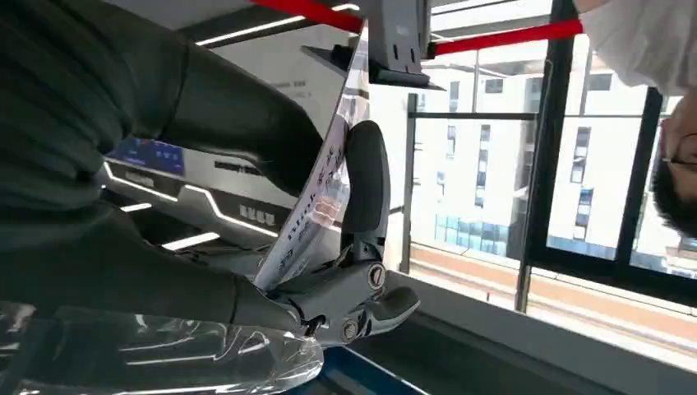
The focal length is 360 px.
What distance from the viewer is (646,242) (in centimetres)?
255.7

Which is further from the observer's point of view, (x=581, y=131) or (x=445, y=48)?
(x=581, y=131)

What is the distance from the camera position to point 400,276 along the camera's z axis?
12.587 ft

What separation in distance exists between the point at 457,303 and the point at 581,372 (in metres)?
1.067

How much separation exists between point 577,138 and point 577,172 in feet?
0.891

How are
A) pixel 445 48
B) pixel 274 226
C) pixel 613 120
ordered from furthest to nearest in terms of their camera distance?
pixel 274 226 → pixel 613 120 → pixel 445 48

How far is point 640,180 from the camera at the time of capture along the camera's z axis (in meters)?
2.558

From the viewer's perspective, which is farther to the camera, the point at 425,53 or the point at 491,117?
the point at 491,117

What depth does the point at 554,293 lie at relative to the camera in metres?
3.263

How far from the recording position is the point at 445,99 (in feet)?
11.830

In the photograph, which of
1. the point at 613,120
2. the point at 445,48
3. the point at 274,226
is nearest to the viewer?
the point at 445,48

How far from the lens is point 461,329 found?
3.312 metres

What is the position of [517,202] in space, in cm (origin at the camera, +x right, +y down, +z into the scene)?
(155.2, 1.7, 327.5)

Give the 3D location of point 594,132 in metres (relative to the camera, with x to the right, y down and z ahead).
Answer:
(1.923, -0.535, 2.763)

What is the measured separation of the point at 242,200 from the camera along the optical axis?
4.136 meters

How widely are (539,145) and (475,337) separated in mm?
1762

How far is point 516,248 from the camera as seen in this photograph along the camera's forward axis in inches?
131.77

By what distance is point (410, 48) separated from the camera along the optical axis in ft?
3.952

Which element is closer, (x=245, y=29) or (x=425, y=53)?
(x=425, y=53)

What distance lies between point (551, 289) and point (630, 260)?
0.777 meters

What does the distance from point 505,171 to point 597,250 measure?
98.1 cm

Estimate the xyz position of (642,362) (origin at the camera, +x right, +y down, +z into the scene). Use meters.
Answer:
(1.958, 1.084, 2.353)

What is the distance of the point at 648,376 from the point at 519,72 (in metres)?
2.485
